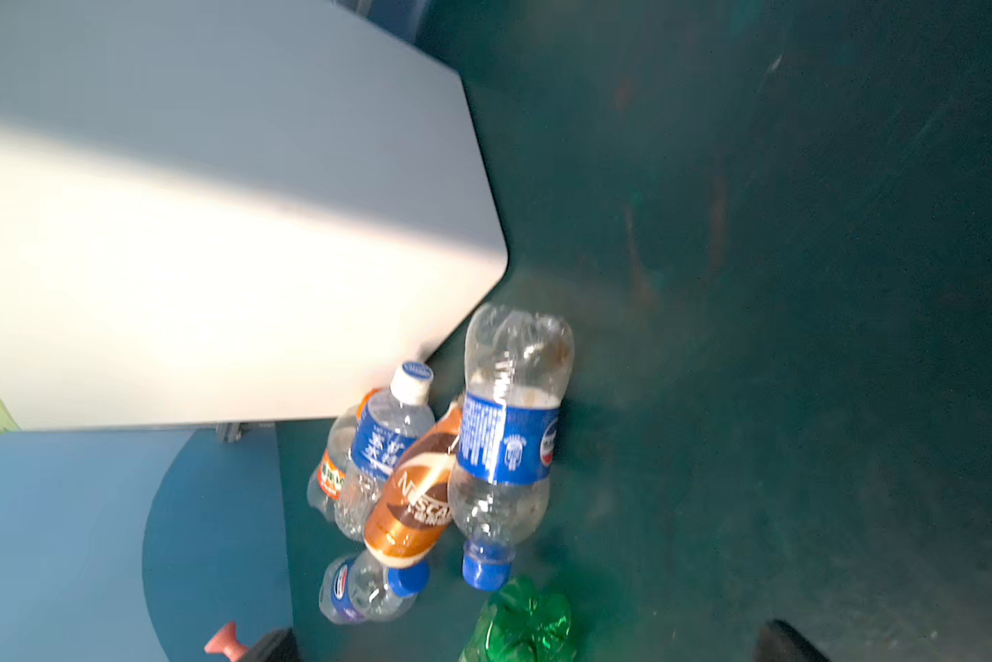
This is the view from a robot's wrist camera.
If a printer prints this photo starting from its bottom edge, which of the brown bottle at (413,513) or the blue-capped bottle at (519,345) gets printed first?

the brown bottle

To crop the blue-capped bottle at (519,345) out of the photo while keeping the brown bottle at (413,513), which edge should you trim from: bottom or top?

top

